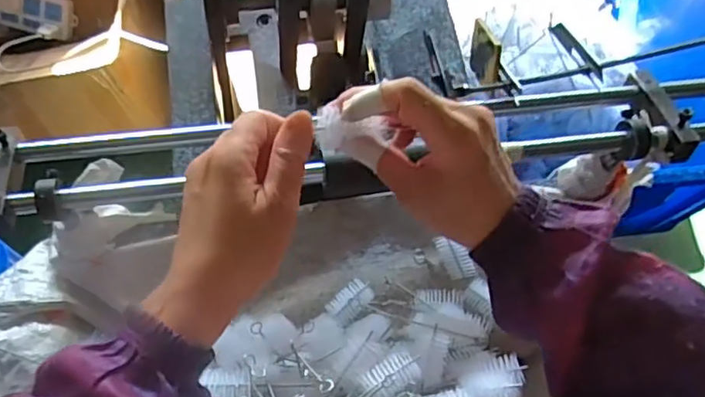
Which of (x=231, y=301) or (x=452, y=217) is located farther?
(x=452, y=217)

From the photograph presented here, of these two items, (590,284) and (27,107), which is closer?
(590,284)

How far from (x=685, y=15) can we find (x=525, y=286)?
77.3cm

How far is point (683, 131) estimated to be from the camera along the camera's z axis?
0.510 m

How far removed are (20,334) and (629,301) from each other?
48.6cm

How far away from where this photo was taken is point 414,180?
0.349 meters

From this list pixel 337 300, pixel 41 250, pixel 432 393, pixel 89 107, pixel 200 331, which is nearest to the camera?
pixel 200 331

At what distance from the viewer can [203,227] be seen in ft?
1.022

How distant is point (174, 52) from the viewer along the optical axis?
0.659 m

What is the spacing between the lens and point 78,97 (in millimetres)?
1069

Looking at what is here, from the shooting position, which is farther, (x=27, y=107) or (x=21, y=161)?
(x=27, y=107)

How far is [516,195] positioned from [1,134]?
0.400m

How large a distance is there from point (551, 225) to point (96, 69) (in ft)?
3.001

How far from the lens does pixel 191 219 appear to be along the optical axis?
1.046 ft

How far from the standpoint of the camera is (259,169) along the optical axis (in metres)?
0.331

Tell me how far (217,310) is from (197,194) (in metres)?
0.063

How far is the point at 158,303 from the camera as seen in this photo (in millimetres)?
304

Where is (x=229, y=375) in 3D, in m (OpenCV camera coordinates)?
(-0.093, 0.134, 0.446)

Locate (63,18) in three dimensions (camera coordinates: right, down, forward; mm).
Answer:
(-572, -353, 1176)

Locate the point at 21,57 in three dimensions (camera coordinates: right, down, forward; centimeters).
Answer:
(-64.1, -27.2, 113.9)

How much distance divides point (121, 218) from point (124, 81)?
611 millimetres

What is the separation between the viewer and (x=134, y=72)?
107.3 centimetres

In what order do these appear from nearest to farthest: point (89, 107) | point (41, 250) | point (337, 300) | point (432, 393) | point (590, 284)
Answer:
point (590, 284) < point (432, 393) < point (337, 300) < point (41, 250) < point (89, 107)
